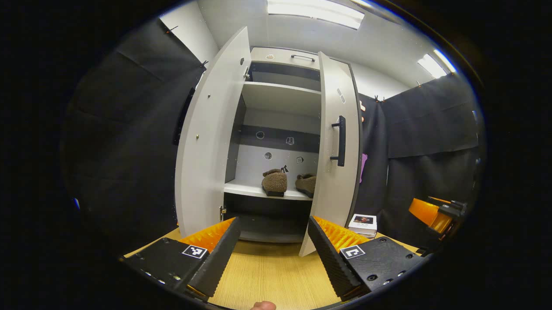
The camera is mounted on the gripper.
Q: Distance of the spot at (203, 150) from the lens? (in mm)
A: ~261 mm
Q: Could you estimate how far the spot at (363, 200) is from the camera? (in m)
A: ~0.984 m
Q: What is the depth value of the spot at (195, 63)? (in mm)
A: ~804 mm
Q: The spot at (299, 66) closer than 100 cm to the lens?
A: yes
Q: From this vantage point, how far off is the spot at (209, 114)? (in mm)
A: ~263 mm
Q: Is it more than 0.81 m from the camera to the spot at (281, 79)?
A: no
